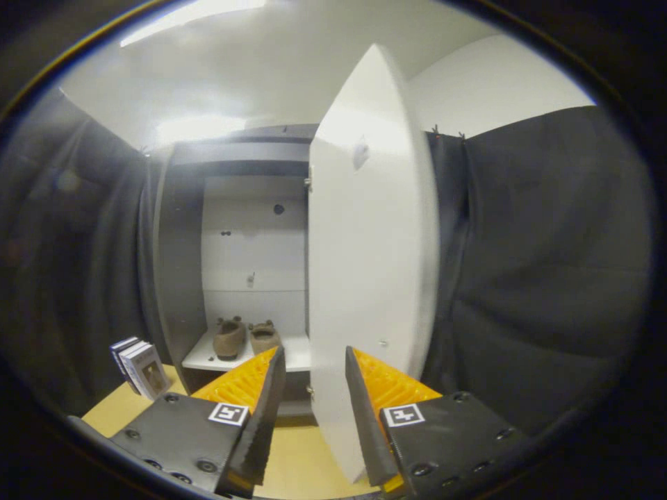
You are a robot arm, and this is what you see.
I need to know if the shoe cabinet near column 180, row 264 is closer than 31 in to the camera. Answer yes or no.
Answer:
Yes.
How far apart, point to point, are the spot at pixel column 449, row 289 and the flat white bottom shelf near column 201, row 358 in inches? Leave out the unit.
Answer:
38.2
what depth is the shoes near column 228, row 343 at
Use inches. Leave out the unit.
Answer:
19.0
